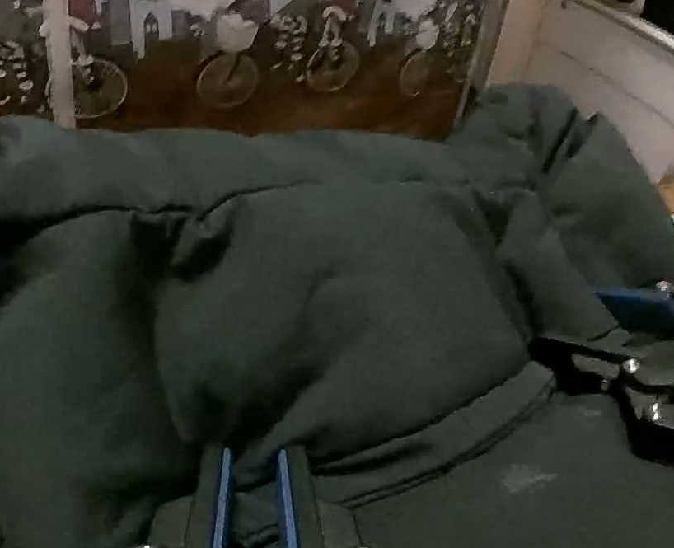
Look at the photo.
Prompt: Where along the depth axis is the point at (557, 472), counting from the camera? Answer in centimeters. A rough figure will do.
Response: 13 centimeters from the camera.

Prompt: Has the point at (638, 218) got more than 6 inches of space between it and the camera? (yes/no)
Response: Yes.

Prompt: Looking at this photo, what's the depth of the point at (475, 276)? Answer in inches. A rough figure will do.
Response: Around 7 inches.

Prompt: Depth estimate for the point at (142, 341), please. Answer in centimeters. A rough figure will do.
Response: 12 centimeters, roughly.

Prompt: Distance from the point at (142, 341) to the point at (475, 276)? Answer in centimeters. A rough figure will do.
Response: Just about 11 centimeters.

